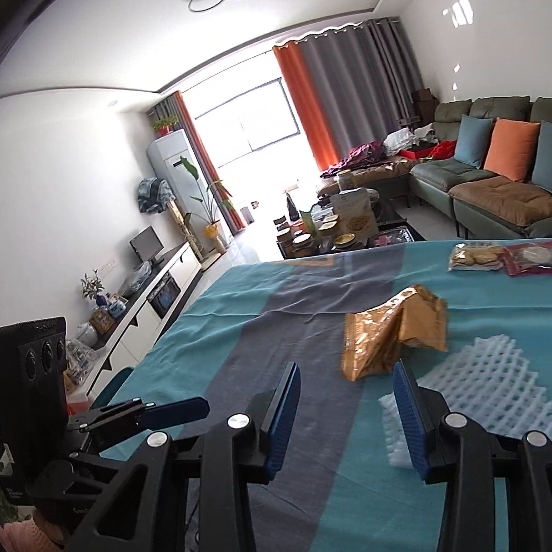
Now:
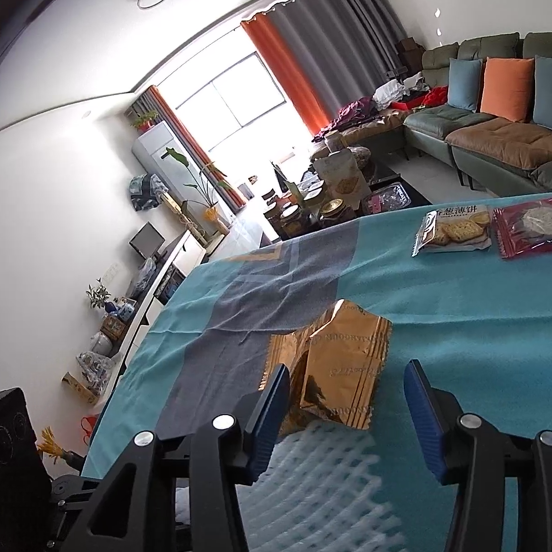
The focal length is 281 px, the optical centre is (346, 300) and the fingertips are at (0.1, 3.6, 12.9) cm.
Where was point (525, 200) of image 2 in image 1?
[524, 242]
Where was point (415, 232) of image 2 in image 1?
[449, 256]
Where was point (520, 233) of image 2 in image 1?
[521, 261]
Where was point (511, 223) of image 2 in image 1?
[515, 255]
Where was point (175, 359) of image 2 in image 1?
[226, 335]
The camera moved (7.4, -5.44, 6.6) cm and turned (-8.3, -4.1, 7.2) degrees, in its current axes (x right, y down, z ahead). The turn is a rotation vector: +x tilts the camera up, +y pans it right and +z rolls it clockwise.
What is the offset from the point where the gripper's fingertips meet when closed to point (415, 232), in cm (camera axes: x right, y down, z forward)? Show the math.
Same point in image 1: (449, 256)
Lens distortion: too large to triangulate
Estimated depth ≈ 22.5 cm
Right of the camera ≈ 5.8 cm
Down from the camera ≈ -5.8 cm
From the fingertips = (right, down, depth) - fingertips = (5.8, -5.8, 22.5) - (0.1, 3.6, 12.9) = (5.7, -9.4, 9.6) cm
Between the fingers? no
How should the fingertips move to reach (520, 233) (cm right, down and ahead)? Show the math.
Same point in image 1: (521, 261)
Lens distortion: too large to triangulate
Estimated depth ≈ 16.6 cm
Right of the camera ≈ 12.3 cm
Down from the camera ≈ -4.8 cm
From the fingertips = (right, down, depth) - fingertips = (12.3, -4.8, 16.6) - (0.1, 3.6, 12.9) = (12.2, -8.4, 3.7) cm
Between the fingers? no
